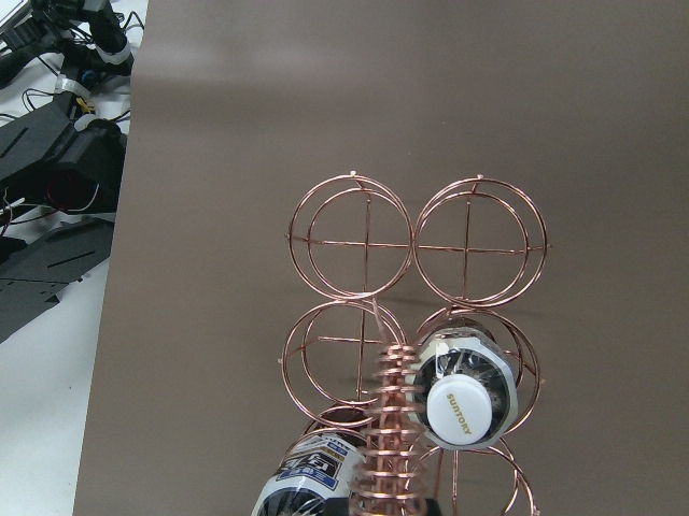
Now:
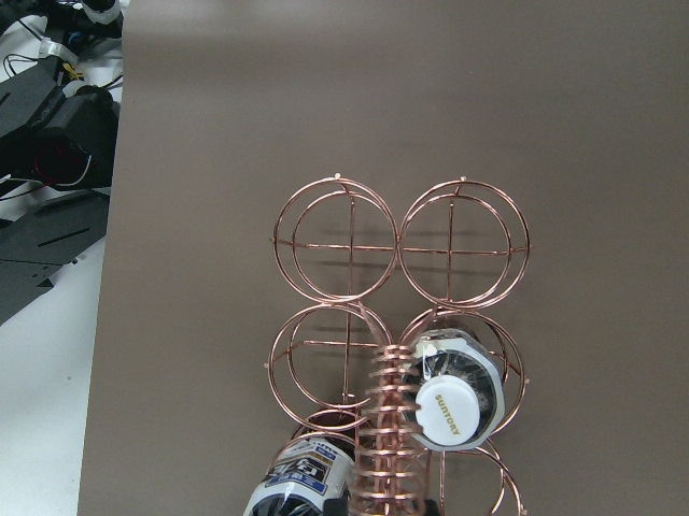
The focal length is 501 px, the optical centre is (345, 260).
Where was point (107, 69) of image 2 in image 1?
[116, 103]
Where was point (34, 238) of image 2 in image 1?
[45, 260]
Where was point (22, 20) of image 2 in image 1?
[40, 57]
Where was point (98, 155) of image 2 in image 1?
[105, 187]
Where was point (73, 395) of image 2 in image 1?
[73, 403]
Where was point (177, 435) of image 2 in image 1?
[166, 444]
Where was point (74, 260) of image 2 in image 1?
[80, 278]
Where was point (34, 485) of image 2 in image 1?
[34, 486]
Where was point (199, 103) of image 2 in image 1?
[198, 142]
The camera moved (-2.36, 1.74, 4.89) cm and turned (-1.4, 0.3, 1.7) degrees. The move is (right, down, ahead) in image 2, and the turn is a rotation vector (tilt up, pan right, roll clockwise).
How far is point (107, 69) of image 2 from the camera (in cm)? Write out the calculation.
Match in image 1: (116, 103)
Lens distortion: small
Without the rotation = (116, 103) rotated by (1.4, -0.3, -1.7) degrees = (106, 96)
Shift in y = 96 - 69 = 27 px
Pixels from centre = 96 - 260 = -164 px
Depth = (focal length * move down - pixels from centre * move ahead) / shift = (501 * 1.74 - (-164) * 4.89) / 27 = (871.74 - (-801.96)) / 27 = 1673.7 / 27 = 62.0 cm
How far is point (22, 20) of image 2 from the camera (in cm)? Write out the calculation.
Match in image 1: (40, 57)
Lens distortion: small
Without the rotation = (40, 57) rotated by (1.4, -0.3, -1.7) degrees = (27, 51)
Shift in y = 51 - 20 = 31 px
Pixels from centre = 51 - 260 = -209 px
Depth = (focal length * move down - pixels from centre * move ahead) / shift = (501 * 1.74 - (-209) * 4.89) / 31 = (871.74 - (-1022.01)) / 31 = 1893.75 / 31 = 61.1 cm
